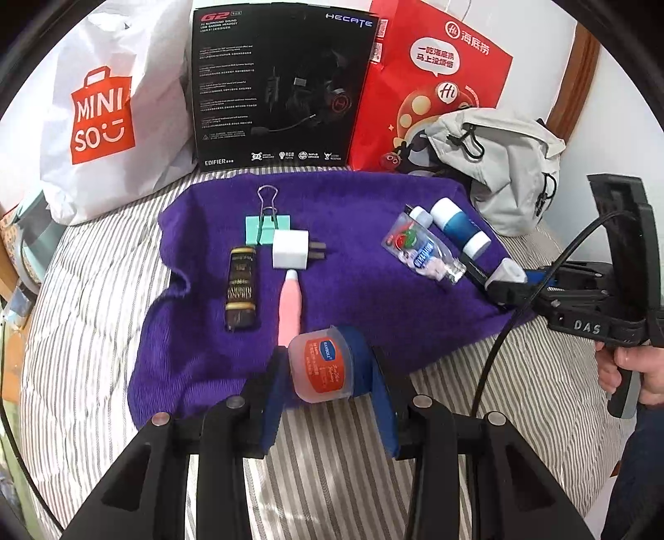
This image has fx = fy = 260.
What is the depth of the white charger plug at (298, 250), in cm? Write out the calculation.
Real size ≈ 3.2 cm
Edges: (297, 269), (300, 230)
Size in pixels = √((300 − 297)² + (269 − 230)²) = 39 px
Distance = focal length × real size ÷ size in pixels = 260 × 3.2 ÷ 39 = 21.3 cm
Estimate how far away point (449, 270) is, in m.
0.21
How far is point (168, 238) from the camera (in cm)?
18.0
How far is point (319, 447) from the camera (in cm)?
14.5
